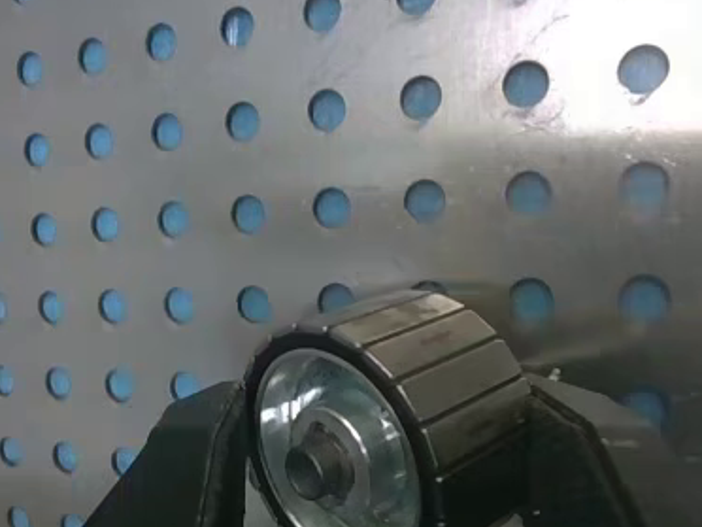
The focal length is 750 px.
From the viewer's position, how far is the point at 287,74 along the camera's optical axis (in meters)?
0.119

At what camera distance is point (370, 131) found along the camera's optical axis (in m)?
0.114

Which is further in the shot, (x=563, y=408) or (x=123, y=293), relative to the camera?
(x=123, y=293)

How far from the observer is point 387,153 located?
113mm

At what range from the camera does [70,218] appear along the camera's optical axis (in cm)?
13.6

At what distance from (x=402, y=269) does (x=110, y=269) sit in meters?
0.056

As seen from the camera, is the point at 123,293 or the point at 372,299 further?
the point at 123,293

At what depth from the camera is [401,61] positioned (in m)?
0.113

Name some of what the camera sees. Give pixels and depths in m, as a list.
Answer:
- metal roller (382,439): 0.094 m

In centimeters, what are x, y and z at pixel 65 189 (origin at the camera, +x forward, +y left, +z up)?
(13.6, 5.3, 1.4)

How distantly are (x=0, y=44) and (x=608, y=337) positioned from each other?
0.392ft

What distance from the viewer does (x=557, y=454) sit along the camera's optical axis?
93 millimetres

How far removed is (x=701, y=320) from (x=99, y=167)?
100mm

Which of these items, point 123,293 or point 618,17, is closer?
point 618,17

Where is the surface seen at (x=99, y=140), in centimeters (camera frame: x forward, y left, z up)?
(13.3, 4.5, 2.2)

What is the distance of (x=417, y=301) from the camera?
0.360ft

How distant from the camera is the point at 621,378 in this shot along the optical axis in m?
0.101
